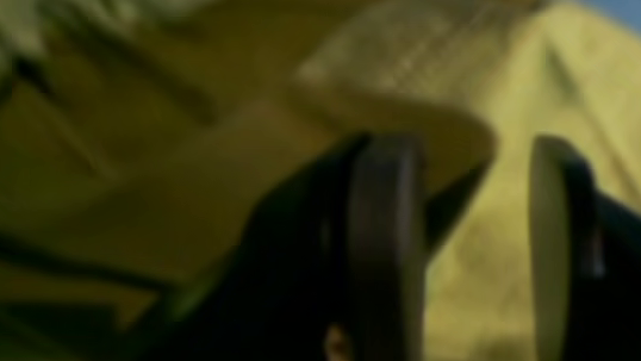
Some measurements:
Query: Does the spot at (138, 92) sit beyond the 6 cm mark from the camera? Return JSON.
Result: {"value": true}
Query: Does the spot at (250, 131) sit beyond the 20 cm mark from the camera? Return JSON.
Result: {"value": false}
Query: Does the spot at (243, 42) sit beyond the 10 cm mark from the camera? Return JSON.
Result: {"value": true}
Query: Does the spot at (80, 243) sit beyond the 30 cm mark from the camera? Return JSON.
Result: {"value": false}
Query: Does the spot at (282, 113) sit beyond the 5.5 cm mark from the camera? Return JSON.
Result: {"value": true}
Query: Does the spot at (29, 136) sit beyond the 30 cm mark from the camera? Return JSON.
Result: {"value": false}
